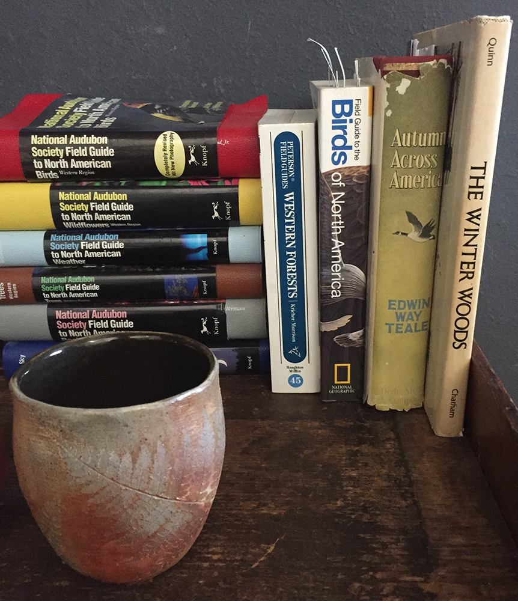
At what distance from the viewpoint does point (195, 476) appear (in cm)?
32

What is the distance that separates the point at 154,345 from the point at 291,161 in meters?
0.22

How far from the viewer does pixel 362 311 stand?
1.73 ft

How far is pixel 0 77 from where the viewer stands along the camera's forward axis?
641 mm

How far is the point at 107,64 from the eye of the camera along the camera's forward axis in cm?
63

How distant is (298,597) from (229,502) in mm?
95

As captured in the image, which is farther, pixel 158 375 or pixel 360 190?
pixel 360 190

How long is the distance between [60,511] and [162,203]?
0.31m

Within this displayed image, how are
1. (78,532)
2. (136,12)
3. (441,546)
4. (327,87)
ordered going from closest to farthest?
(78,532) < (441,546) < (327,87) < (136,12)

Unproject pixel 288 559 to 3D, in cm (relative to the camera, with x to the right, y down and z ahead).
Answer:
(2, 17, 36)

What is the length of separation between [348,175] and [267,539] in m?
0.30

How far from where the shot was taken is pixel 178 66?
0.63 metres

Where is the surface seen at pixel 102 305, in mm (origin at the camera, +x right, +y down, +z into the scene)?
(-162, 5, 577)

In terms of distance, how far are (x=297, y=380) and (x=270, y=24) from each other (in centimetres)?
38

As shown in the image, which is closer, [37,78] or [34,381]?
[34,381]

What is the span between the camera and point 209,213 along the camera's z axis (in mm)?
544

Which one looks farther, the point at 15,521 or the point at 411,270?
the point at 411,270

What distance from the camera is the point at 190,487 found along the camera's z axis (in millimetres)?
319

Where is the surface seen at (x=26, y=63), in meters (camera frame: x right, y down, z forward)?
(-0.26, -0.27, 0.63)

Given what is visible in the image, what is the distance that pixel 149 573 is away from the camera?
1.11 feet

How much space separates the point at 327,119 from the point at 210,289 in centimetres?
20

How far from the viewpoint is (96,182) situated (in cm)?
55

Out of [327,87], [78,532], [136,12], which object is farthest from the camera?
[136,12]
